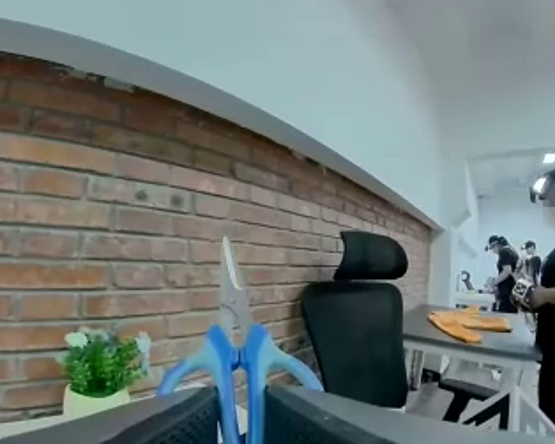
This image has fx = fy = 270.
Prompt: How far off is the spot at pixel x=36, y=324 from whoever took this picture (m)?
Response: about 0.359m

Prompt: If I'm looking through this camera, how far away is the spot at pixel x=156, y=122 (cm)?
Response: about 59.1cm

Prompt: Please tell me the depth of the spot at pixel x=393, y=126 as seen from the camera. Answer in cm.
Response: about 141.3cm

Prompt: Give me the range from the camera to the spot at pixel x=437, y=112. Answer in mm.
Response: about 2669mm

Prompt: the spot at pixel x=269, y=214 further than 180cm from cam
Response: no

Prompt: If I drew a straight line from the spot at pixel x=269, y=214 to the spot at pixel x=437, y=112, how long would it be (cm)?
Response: about 279.3cm

